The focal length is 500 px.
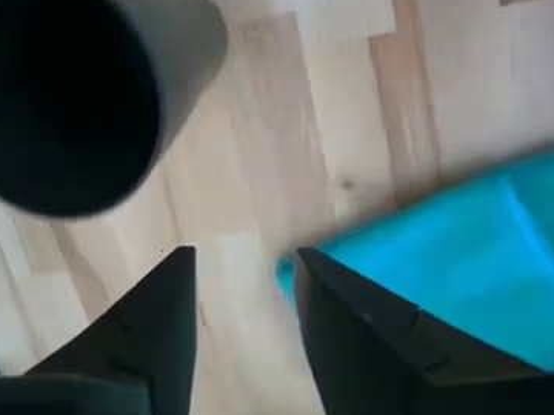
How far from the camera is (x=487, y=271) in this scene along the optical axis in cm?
27.0

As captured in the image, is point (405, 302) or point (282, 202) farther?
point (282, 202)

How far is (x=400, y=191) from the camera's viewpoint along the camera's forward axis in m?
0.27

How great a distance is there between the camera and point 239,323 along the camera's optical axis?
321 millimetres

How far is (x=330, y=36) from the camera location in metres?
0.24

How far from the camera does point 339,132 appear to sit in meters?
0.26

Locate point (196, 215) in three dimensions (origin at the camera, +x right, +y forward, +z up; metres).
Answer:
(-0.048, 0.291, -0.005)

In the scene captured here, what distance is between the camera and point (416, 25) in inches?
9.32

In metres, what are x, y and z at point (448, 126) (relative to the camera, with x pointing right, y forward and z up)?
(0.083, 0.255, 0.040)

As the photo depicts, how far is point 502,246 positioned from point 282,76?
137mm

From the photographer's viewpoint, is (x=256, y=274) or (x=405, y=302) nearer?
(x=405, y=302)

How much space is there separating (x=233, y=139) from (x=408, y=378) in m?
0.21

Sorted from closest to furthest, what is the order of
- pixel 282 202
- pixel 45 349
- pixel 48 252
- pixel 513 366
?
pixel 513 366
pixel 282 202
pixel 48 252
pixel 45 349

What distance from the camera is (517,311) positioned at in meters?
0.28

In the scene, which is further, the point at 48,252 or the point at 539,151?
the point at 48,252

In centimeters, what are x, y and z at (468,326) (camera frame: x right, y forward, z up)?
(10.3, 29.1, -6.5)

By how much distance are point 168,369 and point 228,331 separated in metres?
0.27

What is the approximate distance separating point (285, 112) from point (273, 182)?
39 millimetres

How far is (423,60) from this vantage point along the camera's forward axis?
9.58 inches

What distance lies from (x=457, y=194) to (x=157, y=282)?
203mm

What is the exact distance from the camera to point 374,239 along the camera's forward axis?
10.66 inches

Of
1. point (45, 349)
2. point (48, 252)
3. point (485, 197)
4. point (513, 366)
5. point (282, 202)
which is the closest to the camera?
point (513, 366)

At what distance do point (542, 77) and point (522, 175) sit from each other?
0.150 ft
